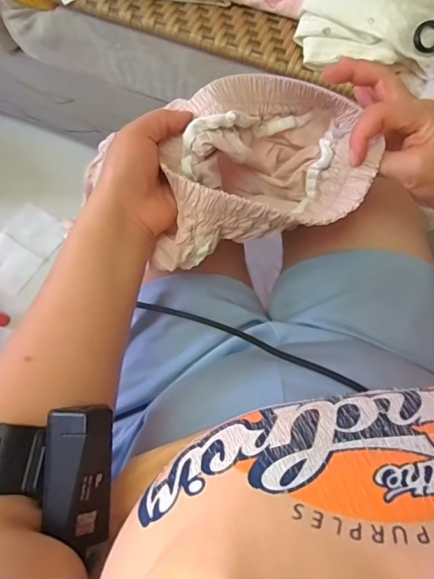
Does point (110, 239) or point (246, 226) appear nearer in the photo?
point (110, 239)

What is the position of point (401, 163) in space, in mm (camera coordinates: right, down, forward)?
(129, -88, 294)

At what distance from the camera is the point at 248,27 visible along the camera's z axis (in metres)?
0.525

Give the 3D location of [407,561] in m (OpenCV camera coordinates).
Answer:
(0.065, 0.091, 0.154)

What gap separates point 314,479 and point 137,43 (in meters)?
0.572

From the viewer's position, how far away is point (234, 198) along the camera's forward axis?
30.0cm

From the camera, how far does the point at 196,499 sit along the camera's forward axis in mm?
176

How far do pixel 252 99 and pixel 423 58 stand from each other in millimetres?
259

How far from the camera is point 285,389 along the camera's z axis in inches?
11.81

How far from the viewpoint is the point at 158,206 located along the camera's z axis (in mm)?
315

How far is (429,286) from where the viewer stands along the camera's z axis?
0.394m

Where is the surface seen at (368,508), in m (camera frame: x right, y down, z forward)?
(0.056, 0.079, 0.165)

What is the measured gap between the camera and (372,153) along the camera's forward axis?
1.010ft

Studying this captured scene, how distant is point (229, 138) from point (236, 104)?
3.5cm

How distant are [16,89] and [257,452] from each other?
2.778ft

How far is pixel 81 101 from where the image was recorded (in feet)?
2.393

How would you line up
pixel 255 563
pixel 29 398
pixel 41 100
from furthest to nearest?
pixel 41 100, pixel 29 398, pixel 255 563

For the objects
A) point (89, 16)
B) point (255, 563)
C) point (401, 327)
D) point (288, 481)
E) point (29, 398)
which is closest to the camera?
point (255, 563)

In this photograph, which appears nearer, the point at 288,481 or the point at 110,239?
the point at 288,481

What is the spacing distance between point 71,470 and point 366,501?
14.8cm

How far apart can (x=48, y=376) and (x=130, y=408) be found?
117mm

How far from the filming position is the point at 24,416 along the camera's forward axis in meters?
0.260

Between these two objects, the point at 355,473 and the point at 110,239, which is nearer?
the point at 355,473
